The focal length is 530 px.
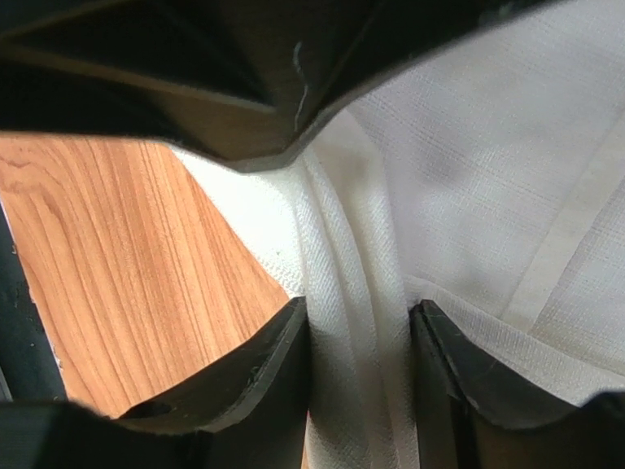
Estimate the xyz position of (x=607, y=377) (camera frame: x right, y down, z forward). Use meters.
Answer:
(0.085, 0.041, 0.143)

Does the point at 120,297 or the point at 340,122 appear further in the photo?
the point at 120,297

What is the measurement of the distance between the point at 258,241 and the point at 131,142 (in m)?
0.05

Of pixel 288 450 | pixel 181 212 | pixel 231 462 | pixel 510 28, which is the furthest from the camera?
pixel 181 212

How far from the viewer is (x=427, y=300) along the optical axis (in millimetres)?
149

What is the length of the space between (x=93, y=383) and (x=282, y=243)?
0.08 meters

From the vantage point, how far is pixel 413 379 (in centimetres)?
13.2

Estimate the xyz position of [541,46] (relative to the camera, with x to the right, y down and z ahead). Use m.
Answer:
(0.060, -0.050, 0.134)

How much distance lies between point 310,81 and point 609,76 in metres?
0.10

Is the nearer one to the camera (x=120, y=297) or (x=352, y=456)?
(x=352, y=456)

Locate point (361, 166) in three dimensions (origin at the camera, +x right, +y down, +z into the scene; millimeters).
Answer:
(14, -18, 143)

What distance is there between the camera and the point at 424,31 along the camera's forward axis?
0.06 meters

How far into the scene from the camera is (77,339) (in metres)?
0.18

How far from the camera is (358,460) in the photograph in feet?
0.42

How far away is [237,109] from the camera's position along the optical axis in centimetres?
7.7

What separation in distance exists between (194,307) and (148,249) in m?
0.02

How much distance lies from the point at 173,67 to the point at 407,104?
0.09 m

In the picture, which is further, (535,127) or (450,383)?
(535,127)

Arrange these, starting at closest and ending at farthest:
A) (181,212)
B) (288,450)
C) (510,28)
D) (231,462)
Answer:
(231,462) → (288,450) → (510,28) → (181,212)

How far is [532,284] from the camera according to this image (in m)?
0.14

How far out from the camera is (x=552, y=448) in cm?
4.1

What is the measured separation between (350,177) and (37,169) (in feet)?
0.33

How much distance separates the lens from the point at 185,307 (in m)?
0.17
